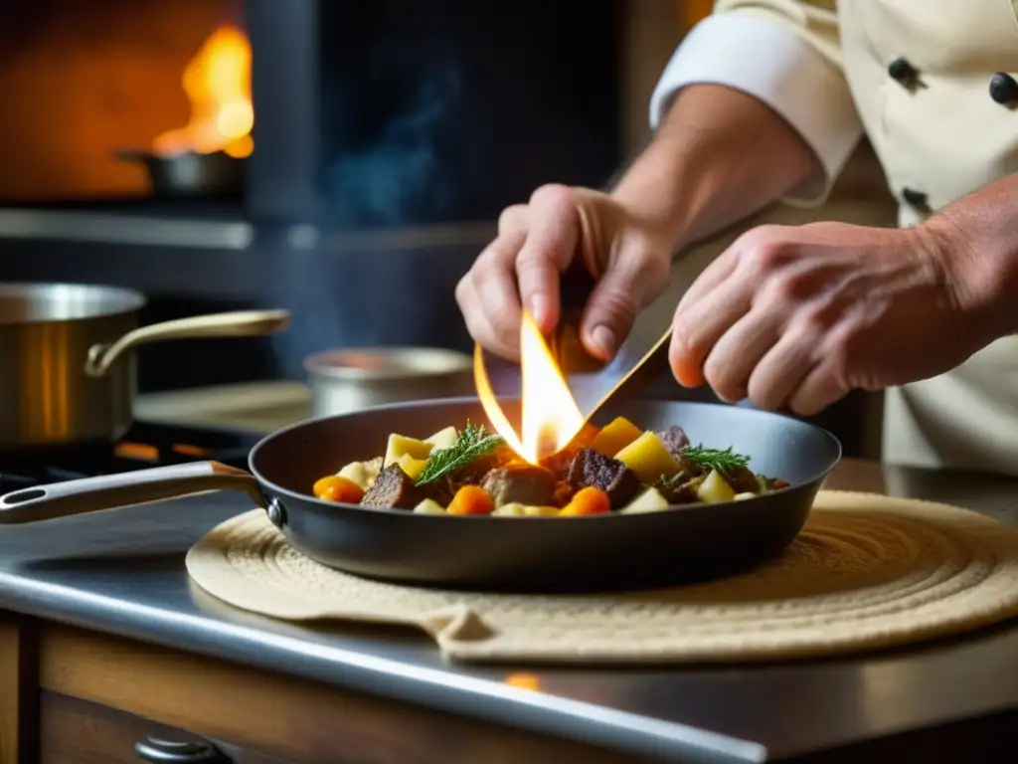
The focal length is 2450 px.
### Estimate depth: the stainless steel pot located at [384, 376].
about 158.1 centimetres

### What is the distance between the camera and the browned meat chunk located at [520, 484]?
about 115.8 centimetres

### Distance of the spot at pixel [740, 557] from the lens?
about 112.9 centimetres

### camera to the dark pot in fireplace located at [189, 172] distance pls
about 273.7 centimetres

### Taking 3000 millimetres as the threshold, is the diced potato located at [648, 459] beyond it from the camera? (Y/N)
N

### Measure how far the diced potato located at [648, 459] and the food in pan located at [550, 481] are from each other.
about 5.6 centimetres

